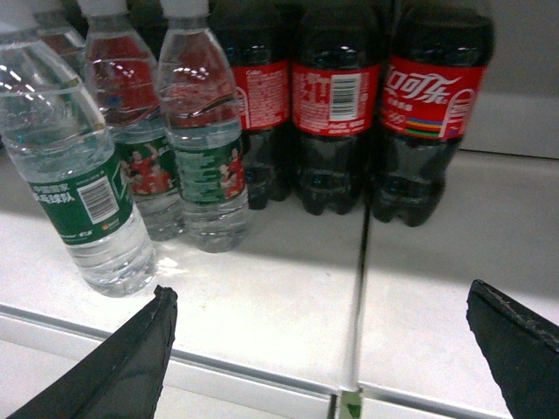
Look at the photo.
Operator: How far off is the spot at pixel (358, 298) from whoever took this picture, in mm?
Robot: 299mm.
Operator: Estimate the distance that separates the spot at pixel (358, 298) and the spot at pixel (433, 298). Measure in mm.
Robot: 61mm.
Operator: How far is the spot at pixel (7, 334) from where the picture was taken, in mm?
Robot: 300mm.
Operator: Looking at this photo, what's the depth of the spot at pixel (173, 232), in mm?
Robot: 350mm.
